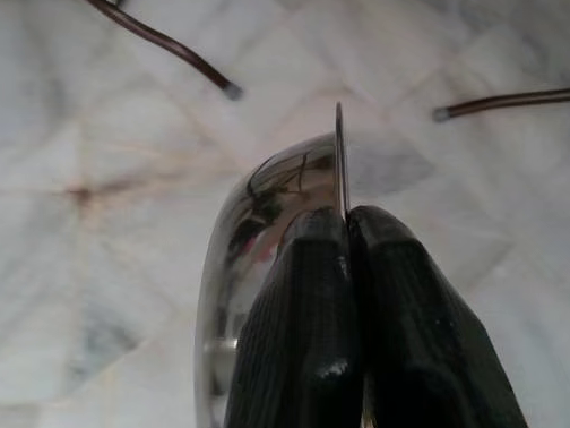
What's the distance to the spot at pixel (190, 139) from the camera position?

Depth: 813 mm.

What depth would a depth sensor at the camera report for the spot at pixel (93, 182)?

It's about 797 mm away.

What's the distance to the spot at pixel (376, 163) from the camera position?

The depth is 805 mm.

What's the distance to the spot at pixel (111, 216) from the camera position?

It's about 777 mm away.

